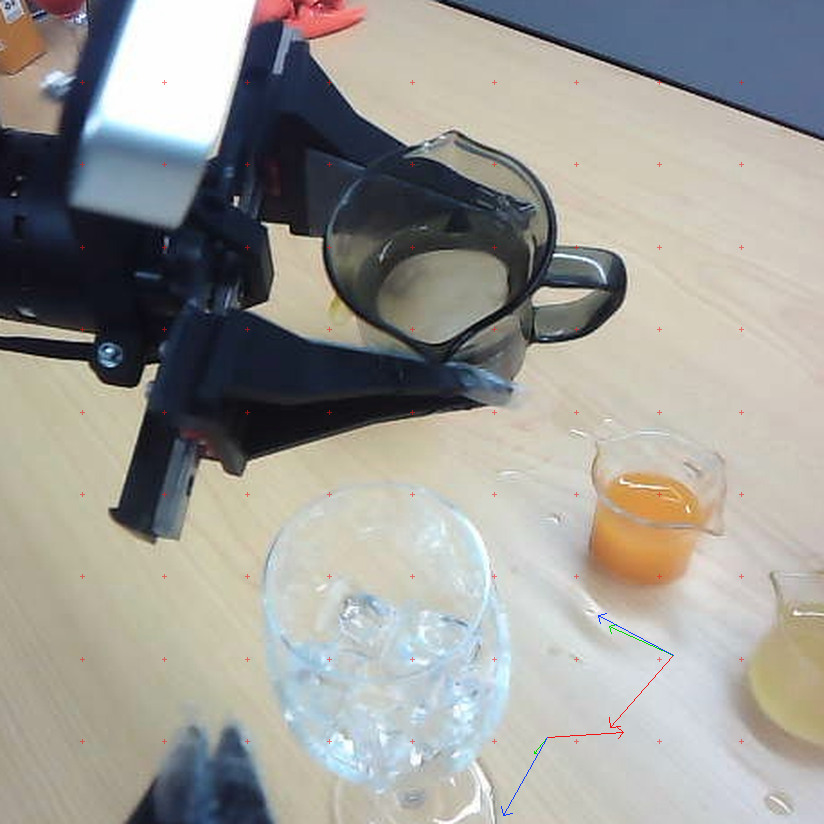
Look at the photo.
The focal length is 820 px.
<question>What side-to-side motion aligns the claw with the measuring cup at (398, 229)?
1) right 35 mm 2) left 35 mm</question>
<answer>1) right 35 mm</answer>
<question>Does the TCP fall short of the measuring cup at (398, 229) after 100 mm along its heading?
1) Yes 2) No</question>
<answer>1) Yes</answer>
